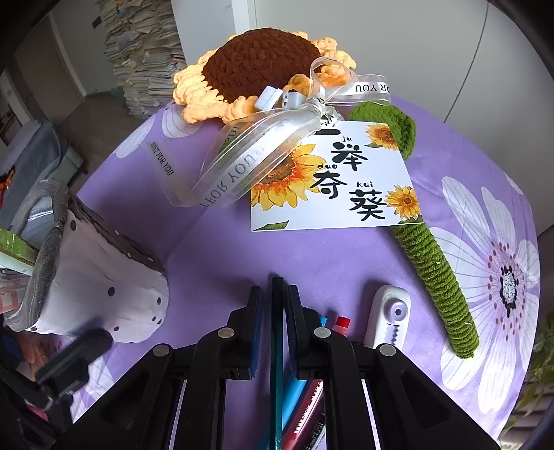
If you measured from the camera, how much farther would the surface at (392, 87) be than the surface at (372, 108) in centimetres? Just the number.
19.8
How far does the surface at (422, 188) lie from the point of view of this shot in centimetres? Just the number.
15.6
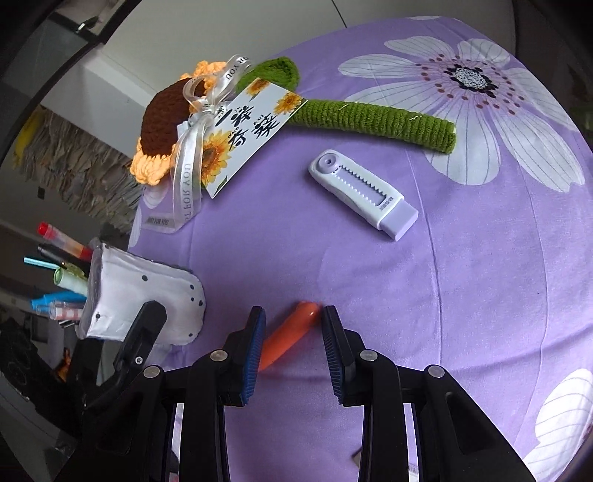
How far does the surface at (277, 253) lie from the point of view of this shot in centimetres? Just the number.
15.4
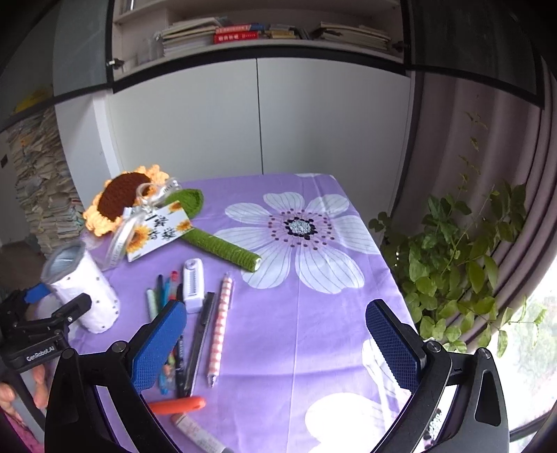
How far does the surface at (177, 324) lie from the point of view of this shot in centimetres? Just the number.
9.9
